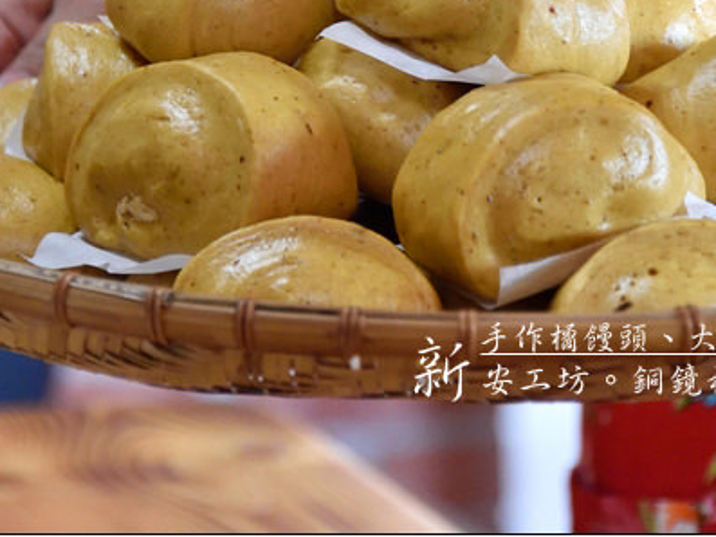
Question: I'd like the real length of the golden brown steamed bun @ (534, 179), please. Use a full sentence.
Answer: Along its longest axis, the golden brown steamed bun @ (534, 179) measures 10 cm.

Question: Where along the depth axis is the golden brown steamed bun @ (534, 179), counting from the camera? Use a full sentence.
Answer: Looking through the camera, the golden brown steamed bun @ (534, 179) is about 81 cm away.

